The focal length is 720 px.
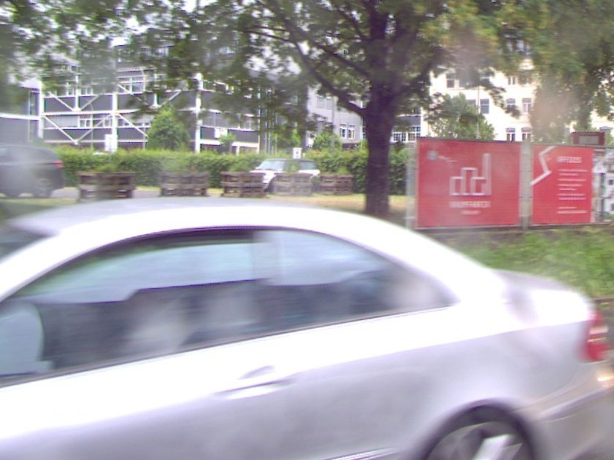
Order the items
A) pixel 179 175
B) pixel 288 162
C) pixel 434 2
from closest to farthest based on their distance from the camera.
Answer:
1. pixel 434 2
2. pixel 179 175
3. pixel 288 162

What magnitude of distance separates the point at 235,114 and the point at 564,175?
9.14 meters

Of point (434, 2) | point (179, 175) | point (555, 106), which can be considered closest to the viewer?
point (434, 2)

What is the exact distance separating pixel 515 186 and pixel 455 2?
4.44 metres

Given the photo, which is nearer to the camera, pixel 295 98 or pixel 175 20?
pixel 175 20

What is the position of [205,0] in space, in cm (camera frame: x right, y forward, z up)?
(-266, 1869, 581)

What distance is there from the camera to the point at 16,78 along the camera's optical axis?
18363mm

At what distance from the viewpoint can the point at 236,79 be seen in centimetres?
1921

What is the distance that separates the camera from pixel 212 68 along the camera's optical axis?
1801 cm

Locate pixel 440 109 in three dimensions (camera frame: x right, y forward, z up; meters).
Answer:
(3.22, 16.94, 2.78)

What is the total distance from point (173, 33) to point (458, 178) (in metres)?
7.18

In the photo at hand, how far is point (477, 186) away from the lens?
12.4 metres

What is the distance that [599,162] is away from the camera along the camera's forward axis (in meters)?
13.8

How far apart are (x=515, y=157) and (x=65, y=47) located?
1218cm

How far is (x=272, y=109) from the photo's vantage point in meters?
18.8

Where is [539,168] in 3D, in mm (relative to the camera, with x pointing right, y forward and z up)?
(4320, 13033, 1091)

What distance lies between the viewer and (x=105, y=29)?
16951 millimetres

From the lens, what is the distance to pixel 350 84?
698 inches

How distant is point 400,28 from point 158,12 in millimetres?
5048

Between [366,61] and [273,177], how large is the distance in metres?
12.2

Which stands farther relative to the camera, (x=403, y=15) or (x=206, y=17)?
(x=206, y=17)

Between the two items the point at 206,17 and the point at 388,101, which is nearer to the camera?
the point at 388,101

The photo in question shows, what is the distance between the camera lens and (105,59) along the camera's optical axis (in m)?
18.4
